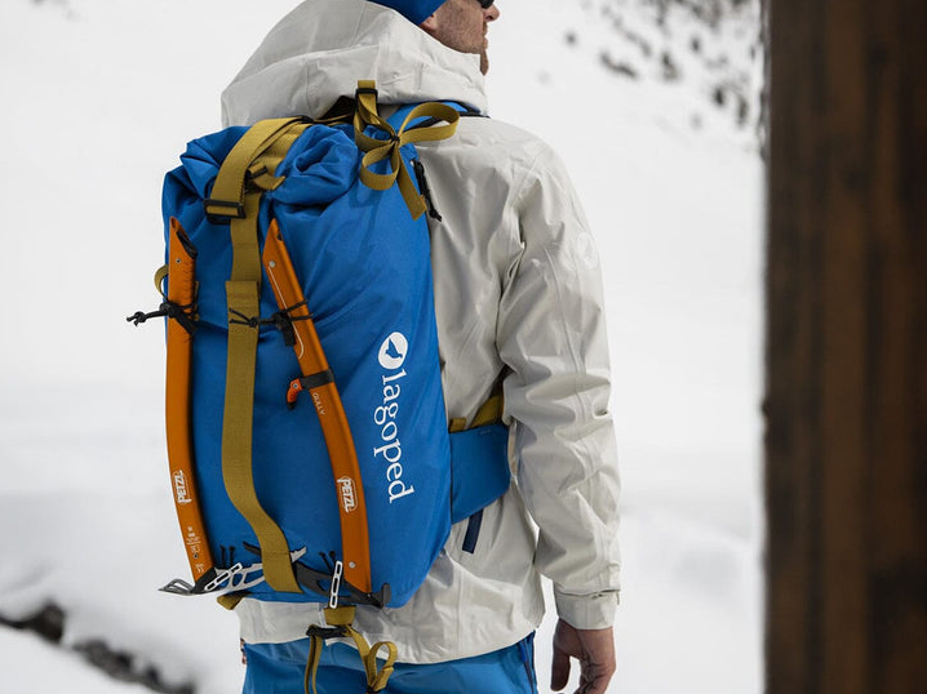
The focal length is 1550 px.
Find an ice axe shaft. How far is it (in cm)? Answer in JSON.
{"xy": [183, 400], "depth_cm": 190.5}
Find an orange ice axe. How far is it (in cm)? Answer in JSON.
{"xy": [325, 410], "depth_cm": 178.5}
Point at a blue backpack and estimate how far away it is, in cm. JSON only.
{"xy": [316, 370], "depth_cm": 178.7}
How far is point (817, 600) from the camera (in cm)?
98.1
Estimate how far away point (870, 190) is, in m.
0.965
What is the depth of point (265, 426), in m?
1.844
